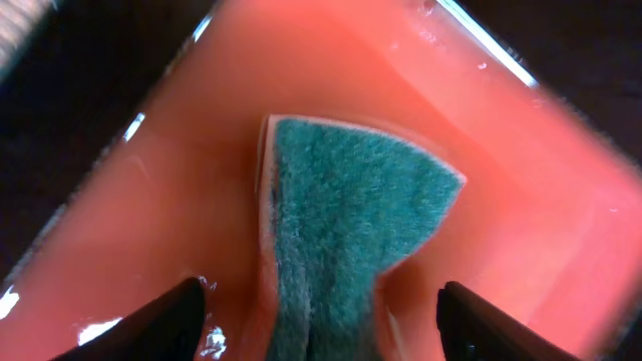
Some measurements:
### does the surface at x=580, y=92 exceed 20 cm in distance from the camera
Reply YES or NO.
NO

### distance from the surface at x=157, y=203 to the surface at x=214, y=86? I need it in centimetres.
3.7

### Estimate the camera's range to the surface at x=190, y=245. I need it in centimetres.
9.7

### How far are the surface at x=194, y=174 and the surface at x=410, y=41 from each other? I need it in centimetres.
7.7

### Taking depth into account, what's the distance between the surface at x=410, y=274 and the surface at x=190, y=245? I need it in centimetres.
7.0

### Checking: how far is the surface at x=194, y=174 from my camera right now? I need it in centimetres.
9.5

